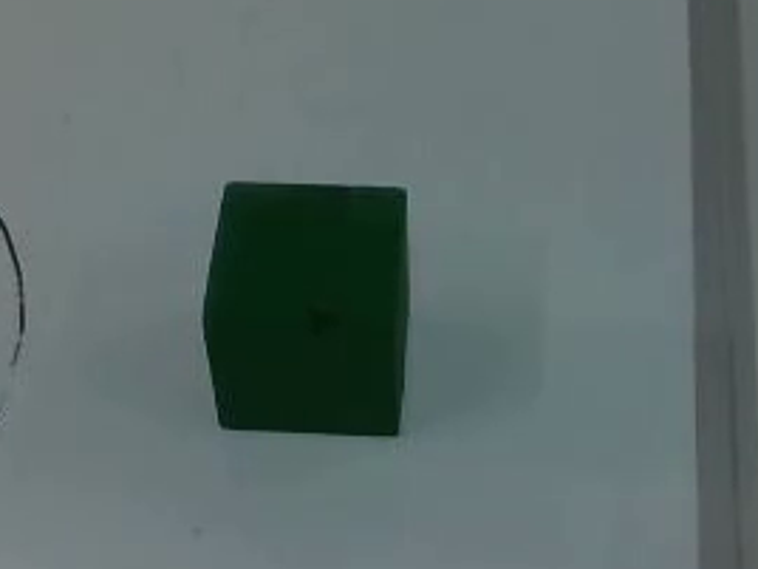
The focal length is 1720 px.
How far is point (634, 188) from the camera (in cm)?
51.9
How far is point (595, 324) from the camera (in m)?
0.486
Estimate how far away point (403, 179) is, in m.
0.526
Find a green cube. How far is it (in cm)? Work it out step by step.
Position in the image: (309, 259)
Opposite edges: (301, 430), (309, 184)
Apparent size = sqrt((309 - 301)^2 + (430 - 184)^2) = 246 px
Actual size: about 6.5 cm
Depth = focal length * actual size / apparent size = 1720 * 6.5 / 246 = 45.4 cm
